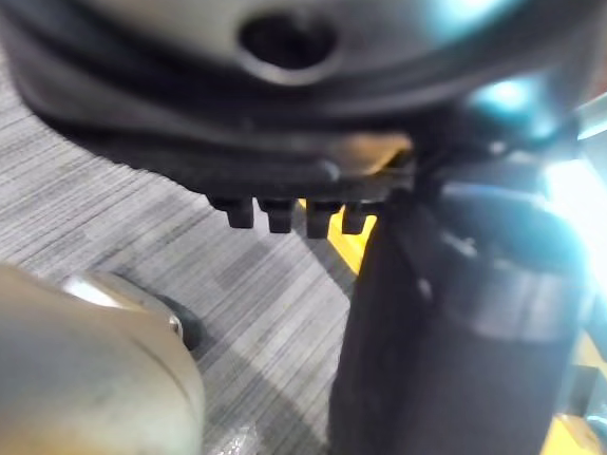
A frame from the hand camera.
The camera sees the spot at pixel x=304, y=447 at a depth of 23 inches.
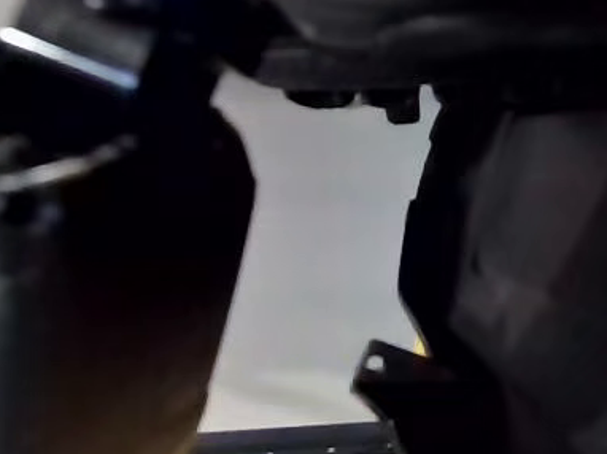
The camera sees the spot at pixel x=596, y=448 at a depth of 3 inches.
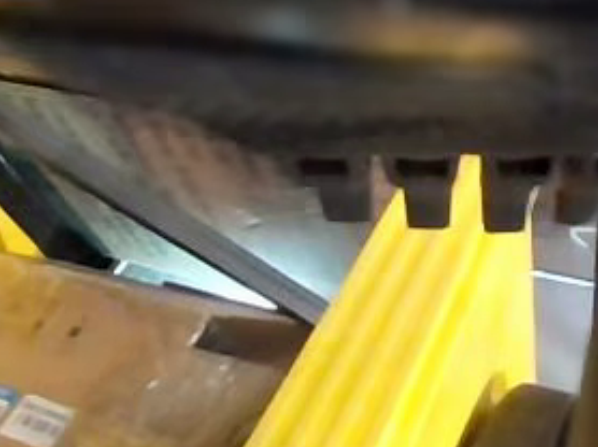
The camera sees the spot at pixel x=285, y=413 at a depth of 9 inches.
